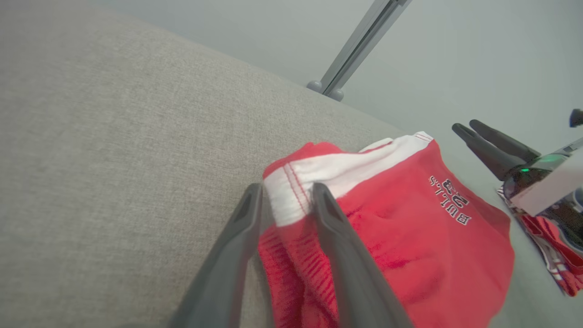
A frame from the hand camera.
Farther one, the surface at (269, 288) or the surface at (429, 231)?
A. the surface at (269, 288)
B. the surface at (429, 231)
B
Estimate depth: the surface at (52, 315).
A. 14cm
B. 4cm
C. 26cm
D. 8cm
D
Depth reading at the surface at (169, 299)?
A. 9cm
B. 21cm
A
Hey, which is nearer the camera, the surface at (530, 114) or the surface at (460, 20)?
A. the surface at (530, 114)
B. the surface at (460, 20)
B
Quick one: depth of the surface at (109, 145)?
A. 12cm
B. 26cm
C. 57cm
A
